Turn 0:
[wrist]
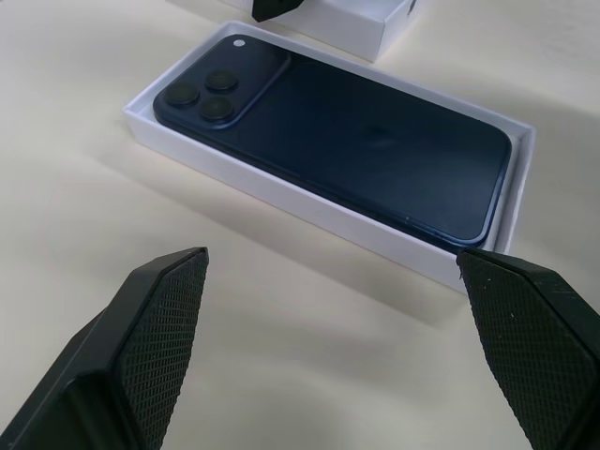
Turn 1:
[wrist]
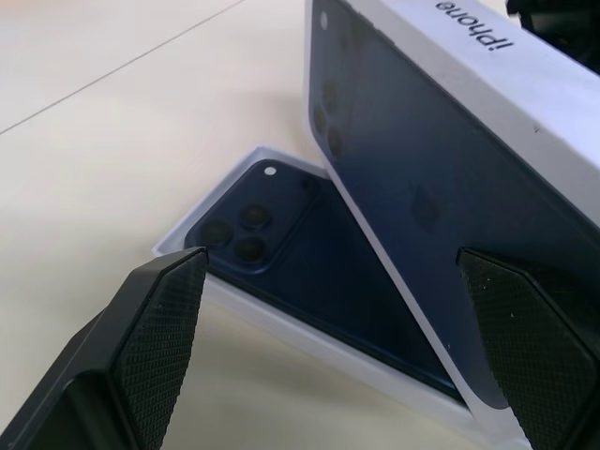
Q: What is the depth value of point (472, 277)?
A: Approximately 9.1 cm
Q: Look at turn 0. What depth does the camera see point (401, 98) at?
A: Approximately 17.4 cm
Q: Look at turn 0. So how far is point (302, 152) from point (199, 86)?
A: Approximately 5.9 cm
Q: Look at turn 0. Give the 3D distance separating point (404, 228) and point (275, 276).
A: Approximately 5.2 cm
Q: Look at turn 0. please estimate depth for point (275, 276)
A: Approximately 13.5 cm
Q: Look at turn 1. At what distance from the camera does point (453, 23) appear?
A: Approximately 10.0 cm
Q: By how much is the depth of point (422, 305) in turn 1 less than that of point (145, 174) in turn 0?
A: 2.3 cm
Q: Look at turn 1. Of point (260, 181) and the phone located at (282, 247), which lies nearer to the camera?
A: The phone located at (282, 247)
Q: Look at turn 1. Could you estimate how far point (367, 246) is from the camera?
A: Approximately 16.3 cm
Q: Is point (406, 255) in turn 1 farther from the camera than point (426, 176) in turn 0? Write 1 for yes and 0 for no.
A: 0
